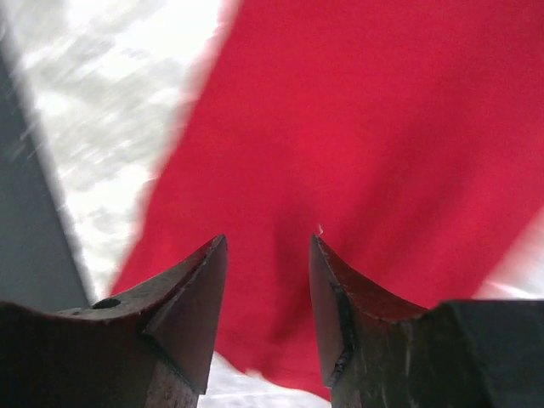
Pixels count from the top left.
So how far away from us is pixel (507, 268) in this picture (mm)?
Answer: Roughly 222 mm
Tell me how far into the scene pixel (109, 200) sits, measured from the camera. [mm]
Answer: Roughly 225 mm
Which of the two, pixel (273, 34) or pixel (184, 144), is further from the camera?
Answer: Pixel (184, 144)
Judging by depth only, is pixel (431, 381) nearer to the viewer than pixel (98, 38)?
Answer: Yep
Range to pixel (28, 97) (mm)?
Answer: Roughly 202 mm
